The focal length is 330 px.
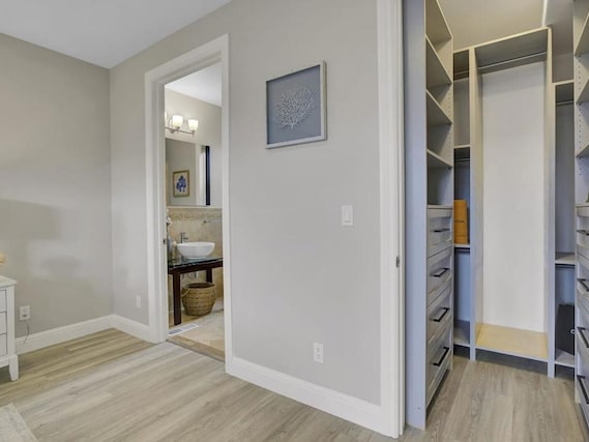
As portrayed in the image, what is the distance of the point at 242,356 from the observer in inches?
87.6

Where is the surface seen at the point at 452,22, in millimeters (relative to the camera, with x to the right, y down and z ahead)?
(1143, -1432, 2379)

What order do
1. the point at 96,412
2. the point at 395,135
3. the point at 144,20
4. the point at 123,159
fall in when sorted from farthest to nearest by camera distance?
1. the point at 123,159
2. the point at 144,20
3. the point at 96,412
4. the point at 395,135

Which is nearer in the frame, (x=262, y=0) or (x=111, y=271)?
(x=262, y=0)

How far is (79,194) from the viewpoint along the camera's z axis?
3007mm

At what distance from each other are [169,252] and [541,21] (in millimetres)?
3749

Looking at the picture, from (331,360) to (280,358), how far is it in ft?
1.22

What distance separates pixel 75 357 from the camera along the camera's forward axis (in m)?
2.58

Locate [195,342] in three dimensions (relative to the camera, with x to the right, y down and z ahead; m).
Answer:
(-0.85, 1.04, 2.85)

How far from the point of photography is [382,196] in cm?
161

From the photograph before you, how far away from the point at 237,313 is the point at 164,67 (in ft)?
6.57

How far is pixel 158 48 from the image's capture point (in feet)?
8.94

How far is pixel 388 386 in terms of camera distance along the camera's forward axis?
161 centimetres

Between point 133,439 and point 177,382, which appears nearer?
point 133,439

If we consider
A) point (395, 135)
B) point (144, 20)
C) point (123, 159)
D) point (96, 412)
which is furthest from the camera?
point (123, 159)

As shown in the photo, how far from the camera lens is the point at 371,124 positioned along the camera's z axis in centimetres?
165

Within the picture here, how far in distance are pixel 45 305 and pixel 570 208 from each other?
168 inches

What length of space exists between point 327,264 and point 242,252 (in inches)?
25.6

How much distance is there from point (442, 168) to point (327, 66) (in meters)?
1.16

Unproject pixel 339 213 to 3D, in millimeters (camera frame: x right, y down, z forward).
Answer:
(239, -39, 1769)

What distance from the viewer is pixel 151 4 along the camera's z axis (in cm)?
223

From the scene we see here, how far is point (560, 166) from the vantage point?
252cm

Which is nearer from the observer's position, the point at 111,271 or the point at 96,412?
the point at 96,412
